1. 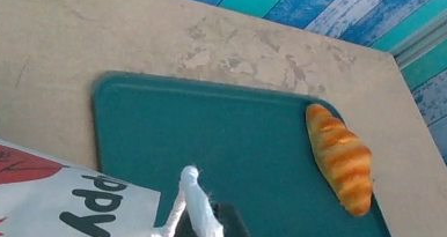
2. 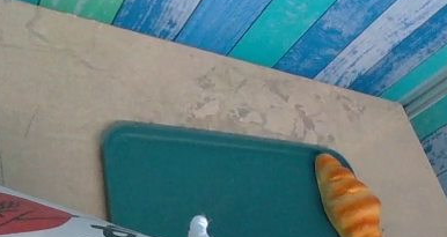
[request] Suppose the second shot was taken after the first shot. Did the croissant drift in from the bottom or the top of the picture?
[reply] the top
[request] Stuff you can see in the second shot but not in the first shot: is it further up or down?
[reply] up
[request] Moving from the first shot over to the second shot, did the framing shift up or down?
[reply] up
